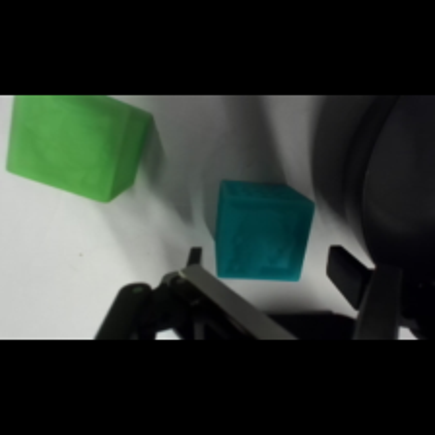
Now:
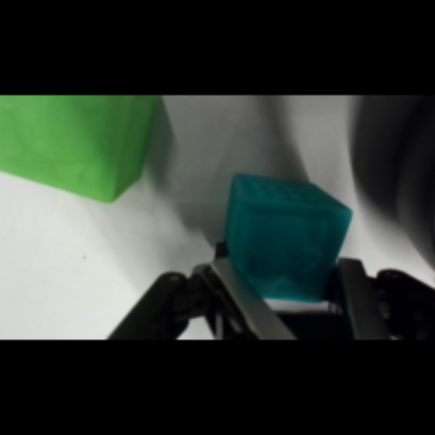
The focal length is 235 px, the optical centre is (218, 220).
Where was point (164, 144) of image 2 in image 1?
[154, 153]
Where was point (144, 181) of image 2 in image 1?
[138, 185]
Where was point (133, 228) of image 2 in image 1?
[126, 227]
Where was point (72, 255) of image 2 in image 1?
[71, 252]
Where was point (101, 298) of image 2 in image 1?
[96, 292]
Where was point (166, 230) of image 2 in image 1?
[156, 229]
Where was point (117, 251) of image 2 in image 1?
[112, 248]
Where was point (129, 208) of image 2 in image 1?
[123, 209]
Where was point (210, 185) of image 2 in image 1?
[195, 189]
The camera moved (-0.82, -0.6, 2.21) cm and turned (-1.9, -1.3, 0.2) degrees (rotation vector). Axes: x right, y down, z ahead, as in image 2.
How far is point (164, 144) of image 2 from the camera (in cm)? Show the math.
Same point in image 1: (154, 153)
Lens distortion: small
Corrected for the turn = (154, 153) rotated by (1.9, 1.3, -0.2) degrees = (159, 145)
Parallax in x = 159 - 164 = -5 px, too small to triangulate
Depth by eye ≈ 15.2 cm
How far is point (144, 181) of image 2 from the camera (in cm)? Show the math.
Same point in image 1: (138, 185)
Lens distortion: small
Corrected for the turn = (138, 185) rotated by (1.9, 1.3, -0.2) degrees = (143, 178)
Parallax in y = 178 - 181 = -3 px, too small to triangulate
Depth by eye ≈ 16.0 cm
